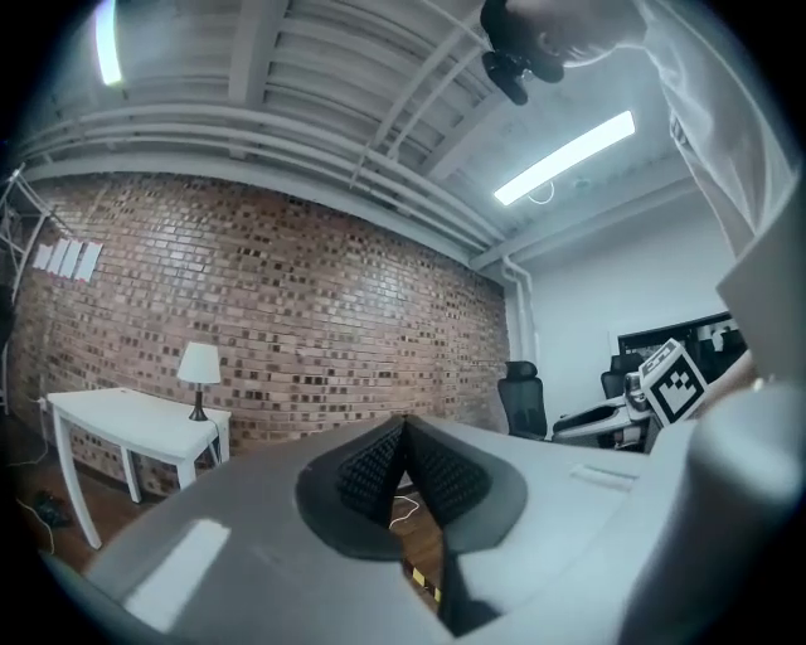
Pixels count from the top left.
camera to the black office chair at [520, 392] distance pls Approximately 140 cm.
